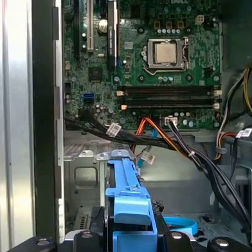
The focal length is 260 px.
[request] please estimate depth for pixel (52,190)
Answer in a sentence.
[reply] Relative to the camera, pixel (52,190) sits at a depth of 237 mm.
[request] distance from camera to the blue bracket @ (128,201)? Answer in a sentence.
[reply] The blue bracket @ (128,201) has a depth from the camera of 125 mm.
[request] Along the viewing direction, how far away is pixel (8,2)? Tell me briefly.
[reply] Judging by eye, pixel (8,2) is 391 mm from the camera.
